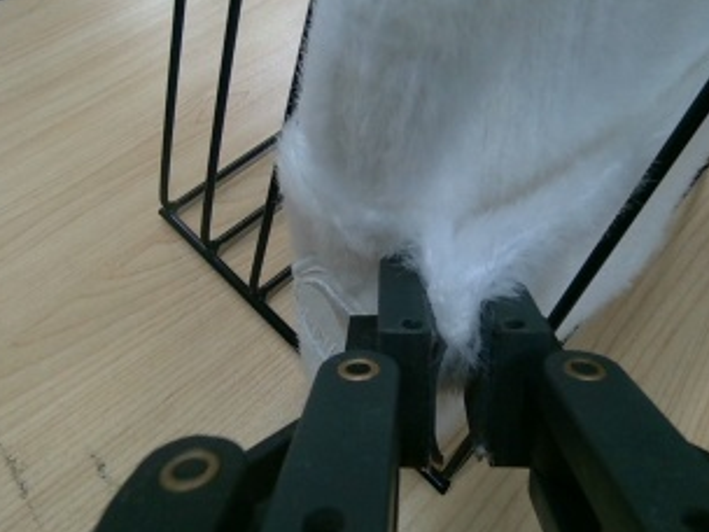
Question: Need depth of point column 621, row 360 from the camera. In millimeters, please.
Answer: It's roughly 176 mm from the lens.

Question: Is point column 24, row 358 located more distant from the camera compared to point column 360, row 379?
Answer: yes

Question: What's the depth to point column 670, row 323? In millimeters, please.
Answer: Depth: 182 mm.

Question: If you measured straight from point column 85, row 103 to point column 360, row 379 with a ruler, what would you get? In millimeters, please.
Answer: I get 265 mm.

Question: So which is further, point column 22, row 355 or point column 85, row 103?
Answer: Point column 85, row 103, by depth.

Question: If I'm looking through this camera, how far away is point column 689, row 248? In millimeters, please.
Answer: The camera is 199 mm from point column 689, row 248.

